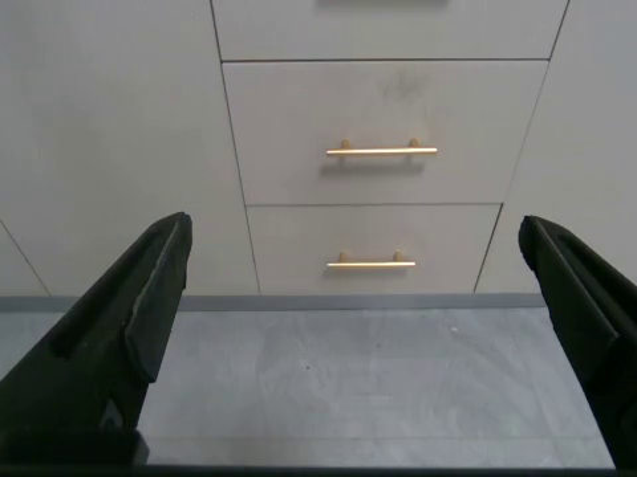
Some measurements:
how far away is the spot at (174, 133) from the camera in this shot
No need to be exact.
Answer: 58 centimetres.
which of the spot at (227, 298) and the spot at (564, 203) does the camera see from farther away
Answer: The spot at (227, 298).
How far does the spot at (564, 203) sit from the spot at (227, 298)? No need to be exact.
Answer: 63 centimetres.
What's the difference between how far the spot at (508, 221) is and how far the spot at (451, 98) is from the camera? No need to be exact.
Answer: 14 centimetres.
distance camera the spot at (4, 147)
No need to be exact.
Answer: 60 centimetres.
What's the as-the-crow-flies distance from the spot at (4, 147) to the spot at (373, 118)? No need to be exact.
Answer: 51 centimetres.
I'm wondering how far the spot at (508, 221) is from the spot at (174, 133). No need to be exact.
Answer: 52 centimetres.
